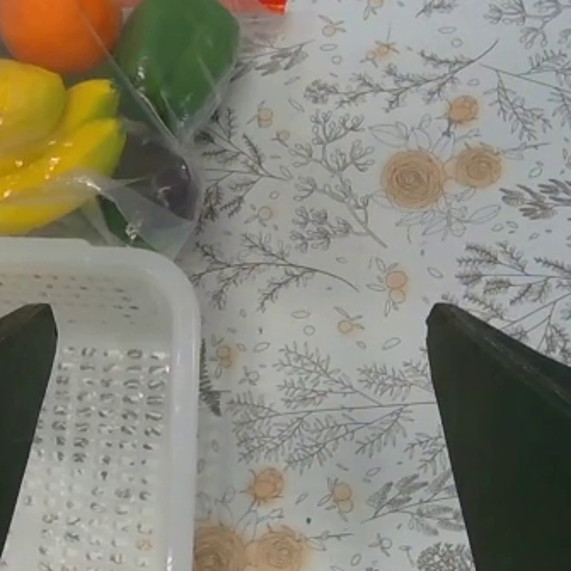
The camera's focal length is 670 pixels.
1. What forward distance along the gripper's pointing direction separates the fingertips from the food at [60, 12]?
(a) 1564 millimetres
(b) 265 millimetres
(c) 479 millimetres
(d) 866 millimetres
(b) 265 millimetres
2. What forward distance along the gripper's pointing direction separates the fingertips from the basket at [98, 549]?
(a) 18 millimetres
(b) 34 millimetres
(b) 34 millimetres
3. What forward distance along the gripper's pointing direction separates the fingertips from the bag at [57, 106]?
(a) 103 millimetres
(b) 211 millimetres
(b) 211 millimetres
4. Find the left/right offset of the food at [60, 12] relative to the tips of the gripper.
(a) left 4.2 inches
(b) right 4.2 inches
(a) left 4.2 inches
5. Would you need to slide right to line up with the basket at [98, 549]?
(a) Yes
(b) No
(b) No
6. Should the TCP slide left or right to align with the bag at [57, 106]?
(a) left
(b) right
(a) left
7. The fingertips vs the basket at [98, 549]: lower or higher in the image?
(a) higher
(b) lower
(a) higher
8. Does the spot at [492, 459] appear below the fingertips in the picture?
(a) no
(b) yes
(b) yes
